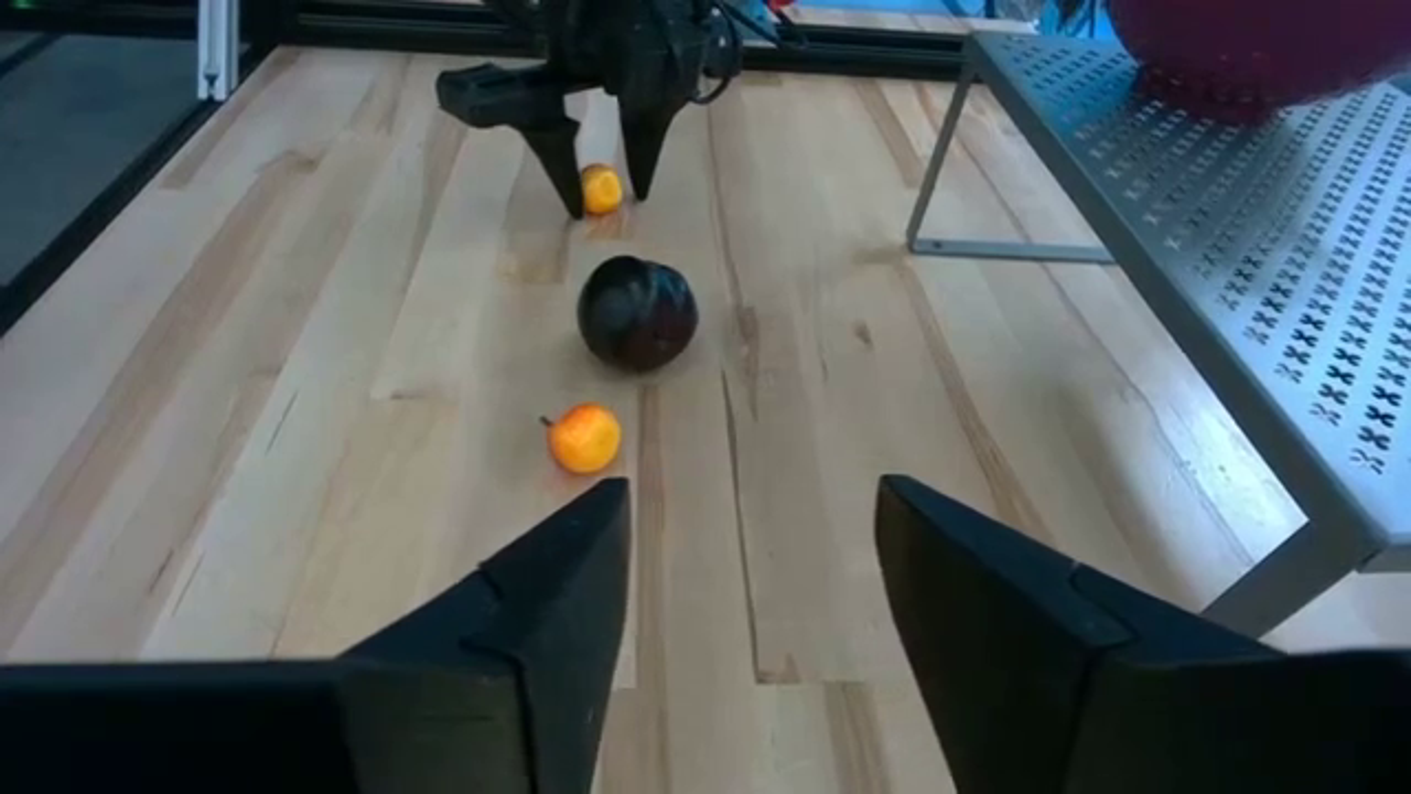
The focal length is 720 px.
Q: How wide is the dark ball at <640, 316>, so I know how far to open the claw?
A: 2.3 in
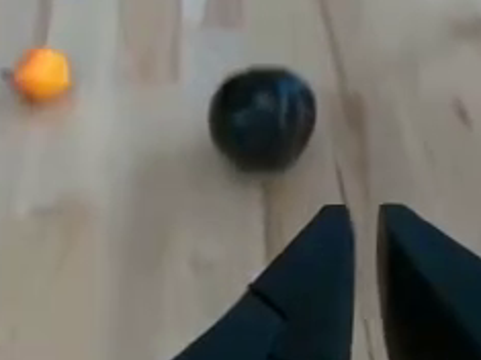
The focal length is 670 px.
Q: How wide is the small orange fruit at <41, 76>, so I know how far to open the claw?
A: 1.3 in
